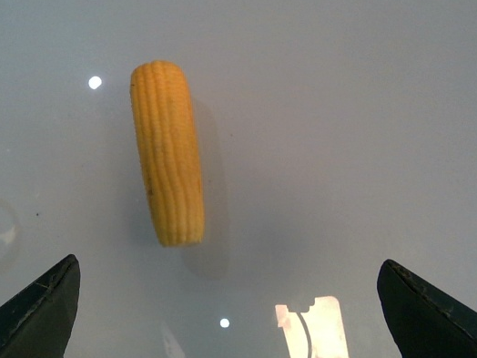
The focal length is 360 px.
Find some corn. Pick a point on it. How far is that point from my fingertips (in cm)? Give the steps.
Where the fingertips would meet: pixel (227, 270), depth ≈ 10.0 cm
Corn: pixel (158, 88), depth ≈ 28.4 cm
Forward = object depth - fingertip depth = 28.4 - 10.0 = 18.4 cm
Right of the fingertips ≈ -3.9 cm
Down from the fingertips ≈ -10.1 cm
Straight-line distance = sqrt(forward^2 + right^2 + down^2) = sqrt(18.4^2 + (-3.9)^2 + (-10.1)^2) = 21.3 cm
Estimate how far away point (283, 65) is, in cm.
33.7
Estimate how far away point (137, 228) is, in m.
0.32
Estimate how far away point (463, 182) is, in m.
0.30
